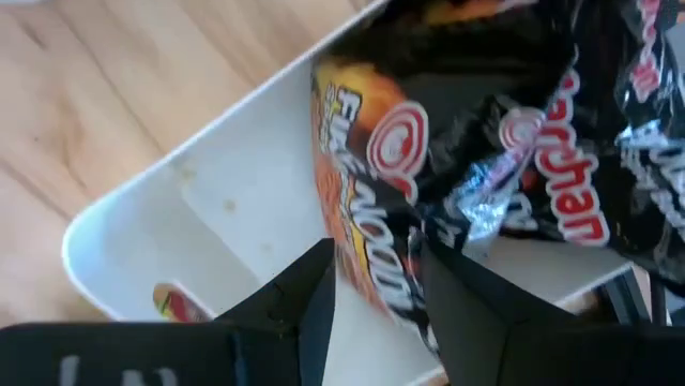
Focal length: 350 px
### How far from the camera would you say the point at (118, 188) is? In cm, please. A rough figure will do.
19 centimeters or so.

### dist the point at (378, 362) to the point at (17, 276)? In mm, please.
It comes to 219 millimeters.

